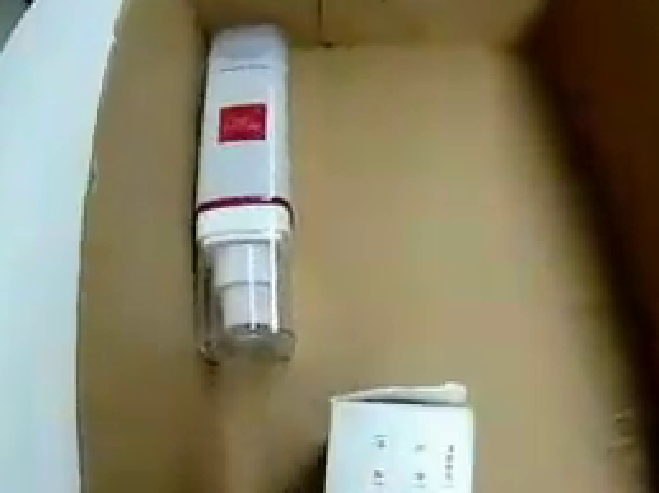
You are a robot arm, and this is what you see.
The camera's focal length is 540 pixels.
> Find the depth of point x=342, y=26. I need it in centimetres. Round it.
approximately 21cm
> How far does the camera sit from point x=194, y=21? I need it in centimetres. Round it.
approximately 18cm
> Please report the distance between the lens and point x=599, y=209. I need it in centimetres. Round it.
approximately 19cm
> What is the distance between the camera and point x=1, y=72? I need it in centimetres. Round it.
approximately 23cm
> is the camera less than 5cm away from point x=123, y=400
no
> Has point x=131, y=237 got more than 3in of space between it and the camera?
yes
